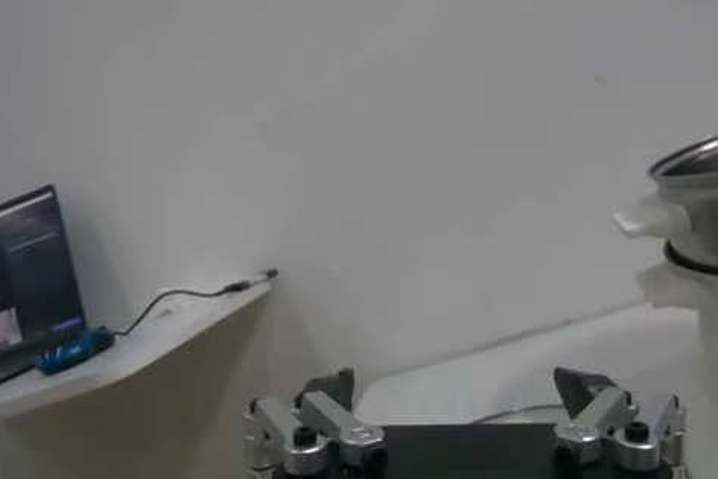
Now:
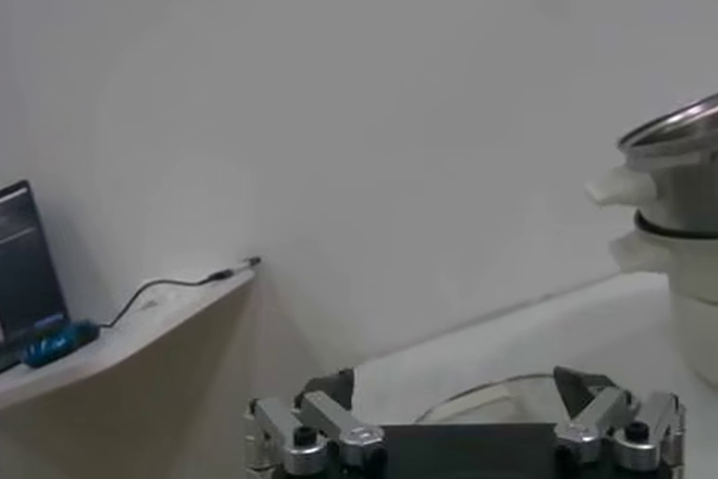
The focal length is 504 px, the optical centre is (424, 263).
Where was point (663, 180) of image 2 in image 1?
[698, 212]
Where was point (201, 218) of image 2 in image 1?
[221, 228]
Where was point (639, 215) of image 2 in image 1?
[669, 246]
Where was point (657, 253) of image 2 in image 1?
[688, 288]
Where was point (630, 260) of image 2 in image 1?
[659, 294]
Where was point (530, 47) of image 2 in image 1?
[558, 70]
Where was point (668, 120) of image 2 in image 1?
[702, 148]
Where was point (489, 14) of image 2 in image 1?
[517, 35]
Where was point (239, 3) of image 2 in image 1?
[269, 18]
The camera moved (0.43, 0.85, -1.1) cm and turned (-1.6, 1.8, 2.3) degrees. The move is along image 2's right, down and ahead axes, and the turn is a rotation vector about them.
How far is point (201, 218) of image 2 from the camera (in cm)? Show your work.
Same point in image 1: (221, 228)
Lens distortion: small
Corrected for the turn = (221, 228) rotated by (1.6, -1.8, -2.3) degrees = (200, 222)
Disparity in y = 222 - 218 = 4 px, too small to triangulate
Estimated depth ≈ 80.5 cm
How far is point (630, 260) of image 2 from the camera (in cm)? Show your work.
Same point in image 1: (659, 294)
Lens distortion: small
Corrected for the turn = (659, 294) rotated by (1.6, -1.8, -2.3) degrees = (641, 271)
Disparity in x = 641 - 630 = 11 px
Pixels from centre = 641 - 424 = 217 px
Depth = (focal length * move right - pixels from centre * move ahead) / disparity = (504 * 0.43 - 217 * (-1.1)) / 11 = (216.72 - (-238.7)) / 11 = 455.42 / 11 = 41.4 cm
